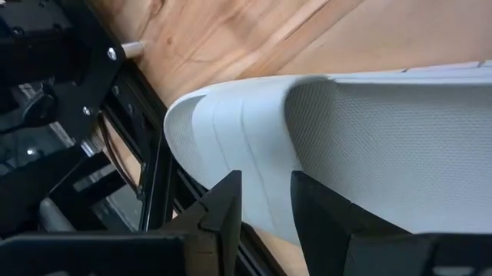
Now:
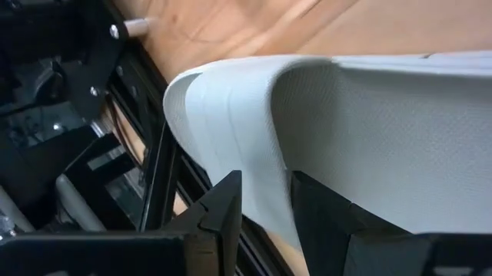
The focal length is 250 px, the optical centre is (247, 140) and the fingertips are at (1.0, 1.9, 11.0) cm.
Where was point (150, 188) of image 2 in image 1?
[149, 201]
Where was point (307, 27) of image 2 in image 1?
[291, 47]
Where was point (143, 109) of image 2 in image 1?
[139, 125]
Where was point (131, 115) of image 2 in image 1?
[125, 132]
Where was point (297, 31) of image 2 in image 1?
[283, 50]
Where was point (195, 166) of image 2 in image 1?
[191, 179]
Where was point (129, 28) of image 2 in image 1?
[126, 50]
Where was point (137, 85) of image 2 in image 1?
[133, 103]
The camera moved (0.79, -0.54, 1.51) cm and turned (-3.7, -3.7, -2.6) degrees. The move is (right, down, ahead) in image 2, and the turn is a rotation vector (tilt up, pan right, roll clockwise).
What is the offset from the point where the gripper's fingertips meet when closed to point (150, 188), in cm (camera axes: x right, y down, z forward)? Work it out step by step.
Match in image 1: (149, 201)
Lens distortion: small
With the camera's turn undone = (149, 201) rotated by (3.7, 3.7, 2.6) degrees = (166, 179)
Disparity in x = 166 - 150 = 16 px
Pixels from centre = 166 - 247 = -81 px
Depth = (focal length × move right - pixels from centre × move ahead) / disparity = (250 × 0.79 - (-81) × 1.51) / 16 = (197.5 - (-122.31)) / 16 = 319.81 / 16 = 20.0 cm
Right of the camera = (x - centre x) × depth / focal length = (150 - 247) × 20.0 / 250 = -7.8 cm
Down from the camera = (y - centre y) × depth / focal length = (188 - 140) × 20.0 / 250 = 3.8 cm
Offset = (right, down, depth) - fingertips = (-7.8, 3.8, 20.0) - (1.0, 1.9, 11.0) = (-8.8, 1.9, 9.0) cm
Is that point where the fingertips would close? no
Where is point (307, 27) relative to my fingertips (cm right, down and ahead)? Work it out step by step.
Match in image 1: (291, 47)
Lens distortion: small
With the camera's turn undone = (291, 47) rotated by (3.7, 3.7, 2.6) degrees = (314, 29)
Disparity in x = 314 - 307 = 7 px, too small to triangulate
Estimated depth ≈ 13.4 cm
Right of the camera = (x - centre x) × depth / focal length = (307 - 247) × 13.4 / 250 = 3.2 cm
Down from the camera = (y - centre y) × depth / focal length = (27 - 140) × 13.4 / 250 = -6.1 cm
Offset = (right, down, depth) - fingertips = (3.2, -6.1, 13.4) - (1.0, 1.9, 11.0) = (2.2, -8.0, 2.4) cm
Is that point where the fingertips would close? no
